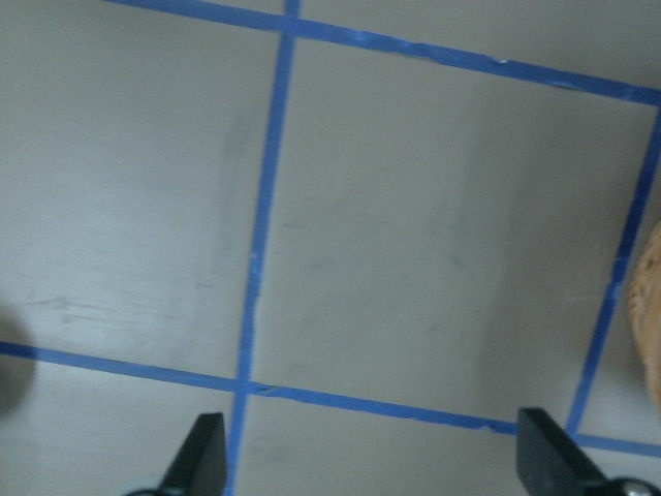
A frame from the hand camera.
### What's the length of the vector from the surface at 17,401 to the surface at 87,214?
15.0 cm

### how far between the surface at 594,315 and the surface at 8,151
39.5 cm

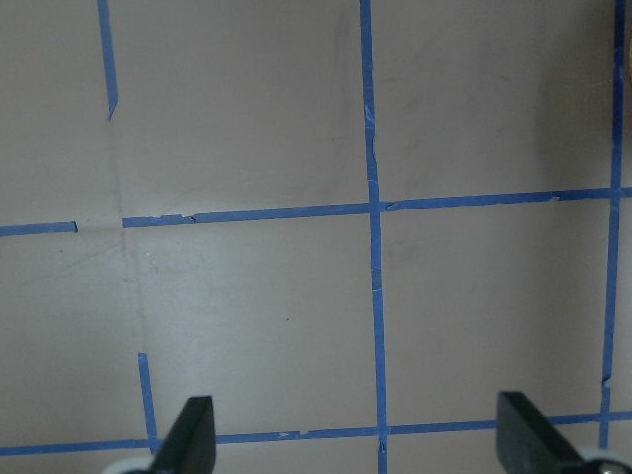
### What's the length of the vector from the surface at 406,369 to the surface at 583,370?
18.5 cm

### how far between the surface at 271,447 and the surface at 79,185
33.4 cm

